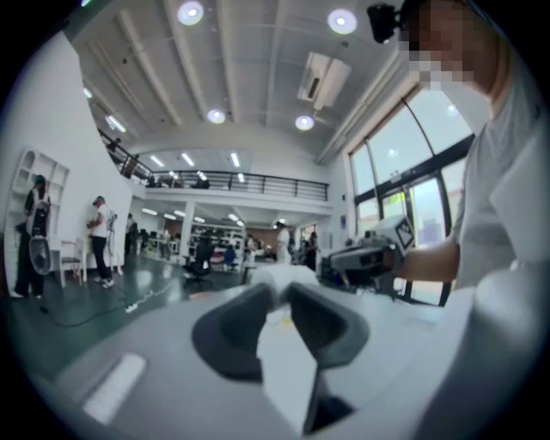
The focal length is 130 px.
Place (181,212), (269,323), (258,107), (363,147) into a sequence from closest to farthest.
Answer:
(269,323)
(363,147)
(258,107)
(181,212)

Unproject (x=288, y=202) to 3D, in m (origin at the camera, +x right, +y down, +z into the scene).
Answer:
(0.418, -0.635, 4.320)

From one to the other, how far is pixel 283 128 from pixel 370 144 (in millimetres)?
3465

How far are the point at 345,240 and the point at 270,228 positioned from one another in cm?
465.3

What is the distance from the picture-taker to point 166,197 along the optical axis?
394.8cm

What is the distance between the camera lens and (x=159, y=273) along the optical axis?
8.623 ft

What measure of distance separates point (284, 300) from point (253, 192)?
473.1cm

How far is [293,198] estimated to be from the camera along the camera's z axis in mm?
4325

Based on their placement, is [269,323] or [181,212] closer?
[269,323]

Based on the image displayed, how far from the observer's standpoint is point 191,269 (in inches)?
90.86

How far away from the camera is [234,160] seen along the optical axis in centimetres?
606.3

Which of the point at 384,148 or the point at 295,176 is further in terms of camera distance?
the point at 295,176

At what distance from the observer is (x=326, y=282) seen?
355.3cm

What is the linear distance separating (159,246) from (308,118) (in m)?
9.52

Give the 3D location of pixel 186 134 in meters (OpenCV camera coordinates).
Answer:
(-3.988, -3.860, 4.437)

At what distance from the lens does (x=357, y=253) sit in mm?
204

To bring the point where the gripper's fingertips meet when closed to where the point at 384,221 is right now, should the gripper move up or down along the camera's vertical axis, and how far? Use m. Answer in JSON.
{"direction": "up", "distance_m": 0.053}

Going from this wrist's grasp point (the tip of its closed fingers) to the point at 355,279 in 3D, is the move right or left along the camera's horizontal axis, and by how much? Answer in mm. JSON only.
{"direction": "right", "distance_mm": 152}

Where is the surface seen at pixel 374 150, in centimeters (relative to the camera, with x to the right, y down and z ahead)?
(273.8, -196.5, 283.8)

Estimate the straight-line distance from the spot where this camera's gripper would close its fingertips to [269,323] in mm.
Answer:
648

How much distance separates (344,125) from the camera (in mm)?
2994

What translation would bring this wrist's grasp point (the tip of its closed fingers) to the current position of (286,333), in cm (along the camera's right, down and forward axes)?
(4.1, 46.7, 37.5)

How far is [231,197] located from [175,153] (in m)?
5.05

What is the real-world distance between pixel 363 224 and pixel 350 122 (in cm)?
297.4

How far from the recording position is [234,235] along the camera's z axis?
4522mm

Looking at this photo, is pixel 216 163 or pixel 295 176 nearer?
pixel 295 176

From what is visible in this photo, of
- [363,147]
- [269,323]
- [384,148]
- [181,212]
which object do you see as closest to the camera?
[269,323]
